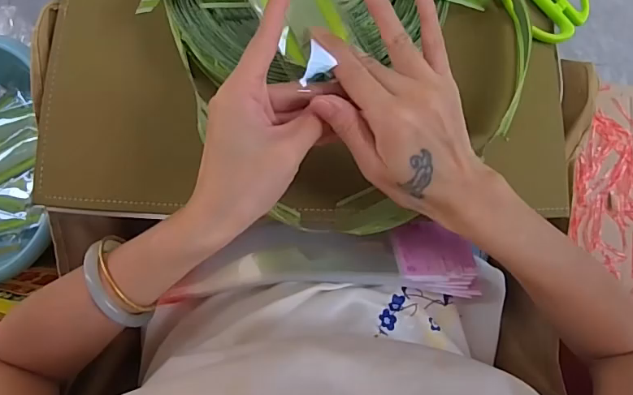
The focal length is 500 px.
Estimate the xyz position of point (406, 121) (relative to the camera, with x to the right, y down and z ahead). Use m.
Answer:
(0.051, -0.042, 0.275)

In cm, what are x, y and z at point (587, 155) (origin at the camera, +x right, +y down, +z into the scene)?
(36.6, -4.7, 60.0)

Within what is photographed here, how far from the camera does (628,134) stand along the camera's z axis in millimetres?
606

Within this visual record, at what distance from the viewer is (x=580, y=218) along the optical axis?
0.601 meters

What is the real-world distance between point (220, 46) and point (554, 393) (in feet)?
1.272

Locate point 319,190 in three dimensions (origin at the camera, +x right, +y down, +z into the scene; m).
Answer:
(0.002, -0.006, 0.384)

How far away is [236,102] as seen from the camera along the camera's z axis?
0.273 metres

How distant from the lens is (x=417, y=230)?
0.410 m

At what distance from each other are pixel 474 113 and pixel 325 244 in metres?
0.164

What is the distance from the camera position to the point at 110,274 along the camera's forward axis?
0.290 metres

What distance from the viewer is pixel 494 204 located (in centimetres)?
30.3

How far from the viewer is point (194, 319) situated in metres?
0.364

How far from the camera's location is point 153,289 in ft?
0.984

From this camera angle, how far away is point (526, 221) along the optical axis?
1.005ft
